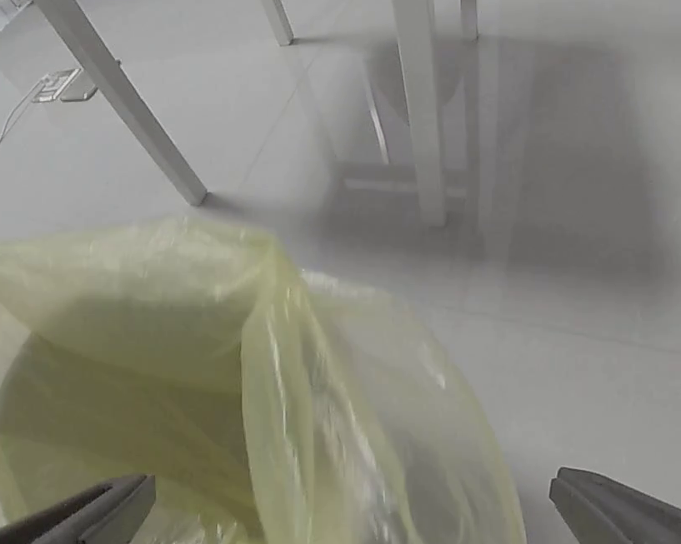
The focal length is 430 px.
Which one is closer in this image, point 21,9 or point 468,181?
point 468,181

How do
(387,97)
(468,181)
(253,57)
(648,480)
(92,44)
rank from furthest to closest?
(253,57)
(387,97)
(468,181)
(92,44)
(648,480)

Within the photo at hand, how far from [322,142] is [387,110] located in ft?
0.337

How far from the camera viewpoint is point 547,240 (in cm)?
43.4

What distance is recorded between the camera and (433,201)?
441mm

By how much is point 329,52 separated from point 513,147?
37.6cm

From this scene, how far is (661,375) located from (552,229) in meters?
0.187

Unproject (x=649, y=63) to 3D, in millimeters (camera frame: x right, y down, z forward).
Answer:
(464, -312, 521)

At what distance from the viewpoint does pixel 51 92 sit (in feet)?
3.024

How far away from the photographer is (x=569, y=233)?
43.1cm

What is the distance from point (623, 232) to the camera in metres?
0.415

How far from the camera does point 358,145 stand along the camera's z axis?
56.7cm

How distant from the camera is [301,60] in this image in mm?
703

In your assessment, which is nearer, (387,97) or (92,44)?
(92,44)

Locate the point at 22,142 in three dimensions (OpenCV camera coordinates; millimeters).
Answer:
(-740, -298, 844)

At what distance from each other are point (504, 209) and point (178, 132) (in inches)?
21.02

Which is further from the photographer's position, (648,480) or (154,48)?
(154,48)

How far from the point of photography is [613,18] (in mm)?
587

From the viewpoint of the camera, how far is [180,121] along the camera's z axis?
2.296ft

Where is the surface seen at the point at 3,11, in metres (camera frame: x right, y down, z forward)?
(-1.704, -1.302, 1.628)

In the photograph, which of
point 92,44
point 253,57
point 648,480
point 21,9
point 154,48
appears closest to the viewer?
point 648,480

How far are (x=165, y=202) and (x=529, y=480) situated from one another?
577 millimetres

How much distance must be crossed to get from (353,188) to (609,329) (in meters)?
0.332
